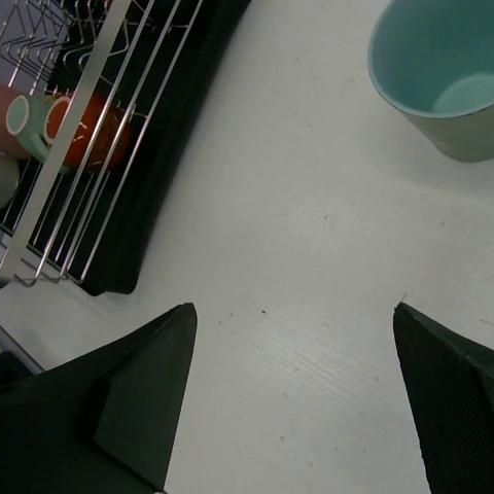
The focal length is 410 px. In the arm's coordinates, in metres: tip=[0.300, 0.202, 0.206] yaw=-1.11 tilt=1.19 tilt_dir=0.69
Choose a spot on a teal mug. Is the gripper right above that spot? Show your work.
Teal mug: pixel (458, 64)
Going straight down, the gripper lands at: (418, 331)
Error right in the image ≈ 0.054 m
Error up in the image ≈ 0.195 m
Image right, in the arm's axes = (cos(yaw), sin(yaw)) = (cos(-1.11), sin(-1.11)) = (0.445, -0.896)
Image up, in the arm's axes = (-sin(yaw), cos(yaw)) = (0.896, 0.445)
Move = error right * image right + error up * image up = 0.054 * (0.445, -0.896) + 0.195 * (0.896, 0.445) = (0.199, 0.038) m
Goal = tip + move = (0.300, 0.202) + (0.199, 0.038) = (0.499, 0.240) m
Length of the move = sqrt(0.199^2 + 0.038^2) = 0.203 m
Lined up (within 0.02 m)? 0.203 >= 0.02, so no
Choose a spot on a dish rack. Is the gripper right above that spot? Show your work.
Dish rack: pixel (87, 231)
Going straight down, the gripper lands at: (418, 331)
Error right in the image ≈ -0.326 m
Error up in the image ≈ 0.113 m
Image right, in the arm's axes = (cos(yaw), sin(yaw)) = (cos(-1.11), sin(-1.11)) = (0.445, -0.896)
Image up, in the arm's axes = (-sin(yaw), cos(yaw)) = (0.896, 0.445)
Move = error right * image right + error up * image up = -0.326 * (0.445, -0.896) + 0.113 * (0.896, 0.445) = (-0.044, 0.342) m
Goal = tip + move = (0.300, 0.202) + (-0.044, 0.342) = (0.256, 0.544) m
Length of the move = sqrt((-0.044)^2 + 0.342^2) = 0.345 m
Lined up (within 0.02 m)? 0.345 >= 0.02, so no
